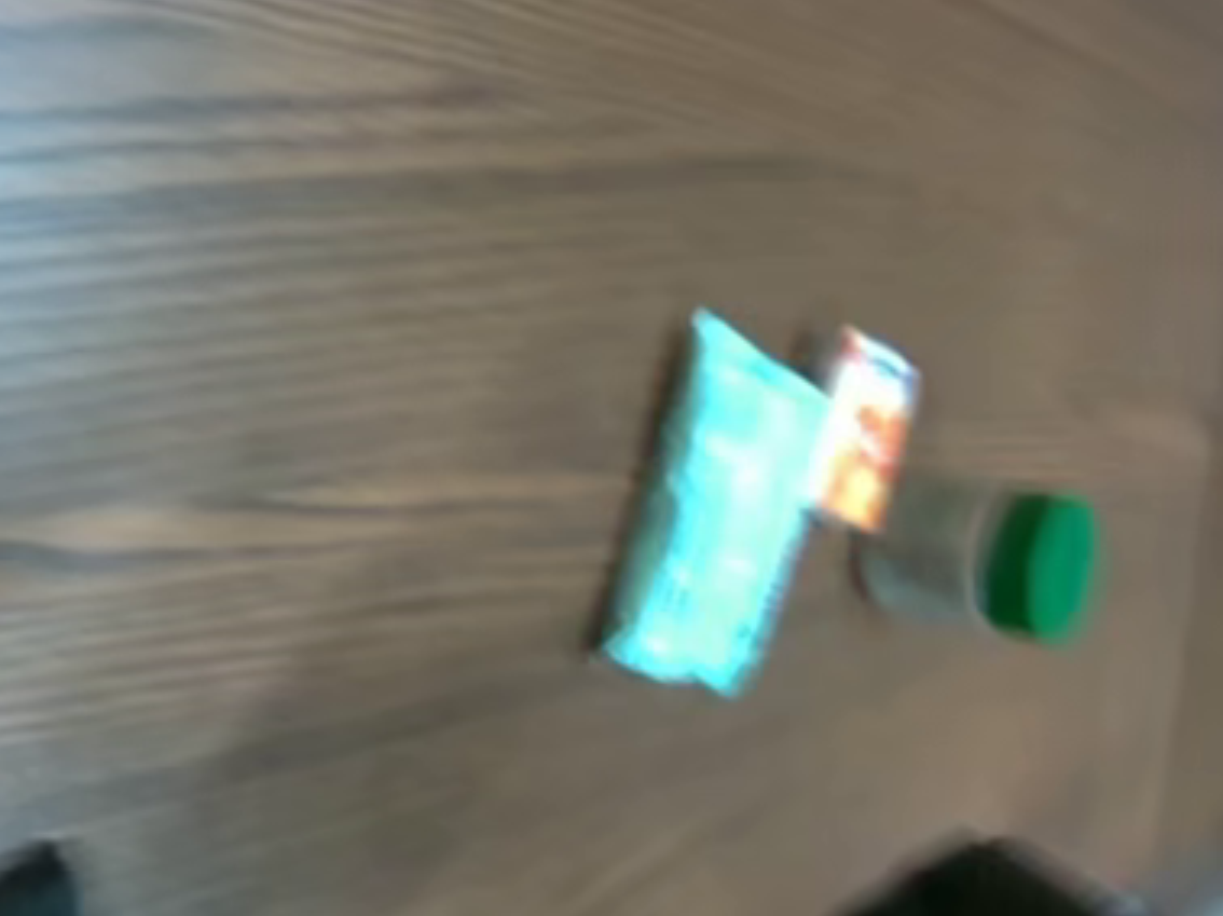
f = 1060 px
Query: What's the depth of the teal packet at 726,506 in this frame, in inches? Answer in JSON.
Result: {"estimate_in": 15}
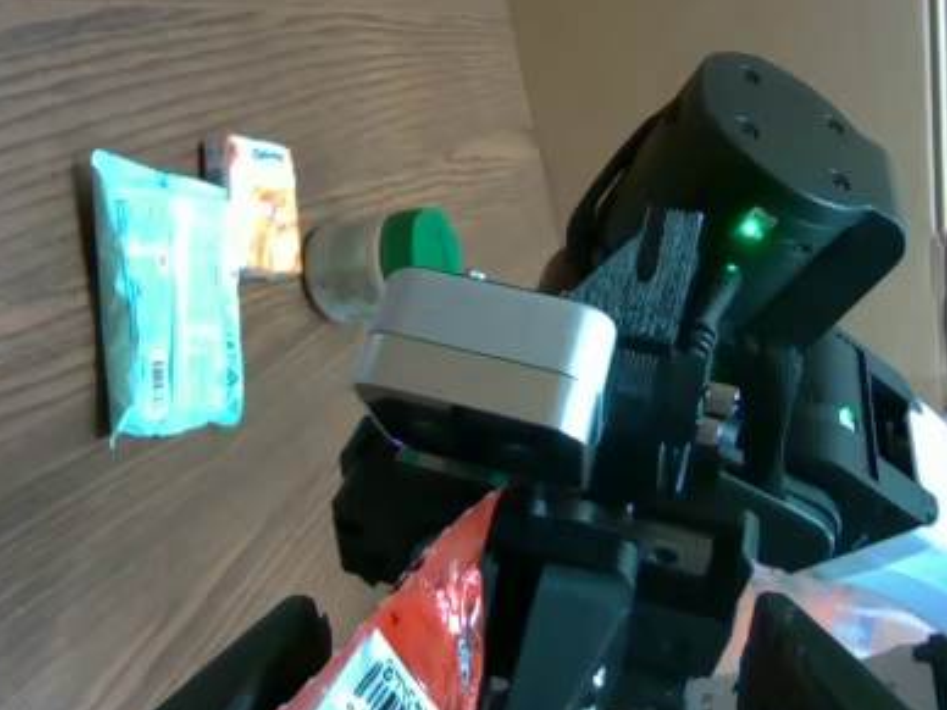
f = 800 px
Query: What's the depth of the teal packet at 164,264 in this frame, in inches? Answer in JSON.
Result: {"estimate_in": 15}
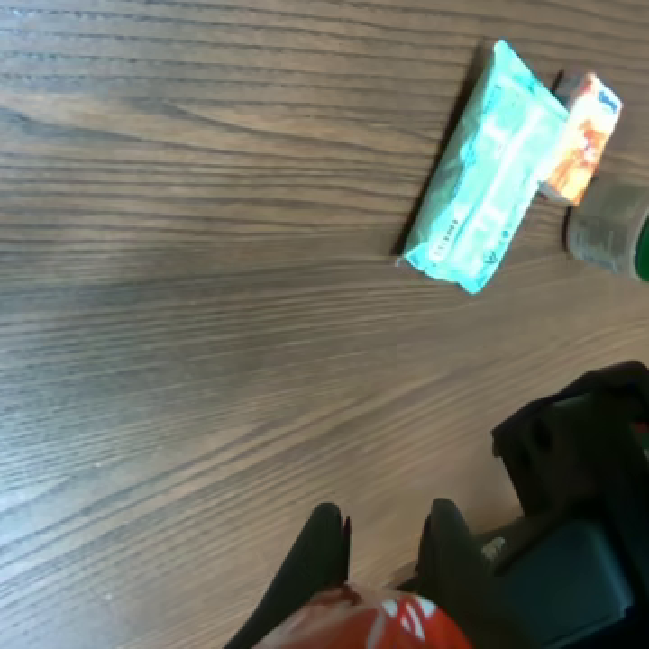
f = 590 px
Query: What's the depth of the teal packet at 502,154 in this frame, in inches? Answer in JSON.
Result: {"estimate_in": 13}
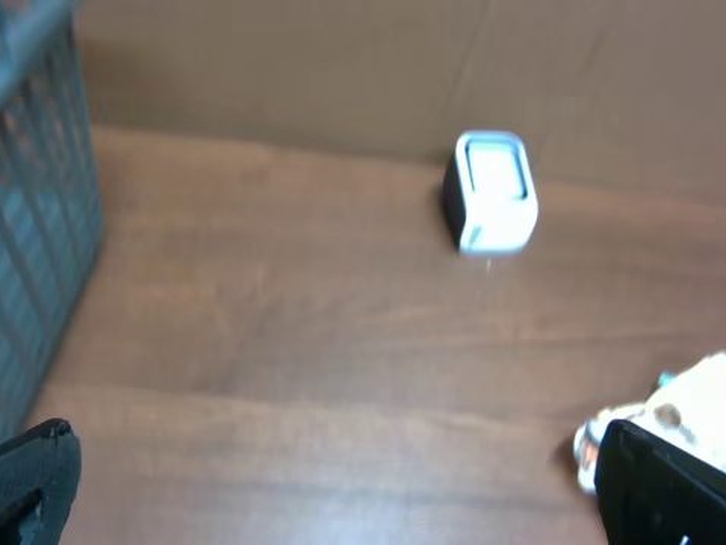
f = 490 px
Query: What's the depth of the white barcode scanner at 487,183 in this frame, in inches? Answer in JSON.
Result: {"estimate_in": 22}
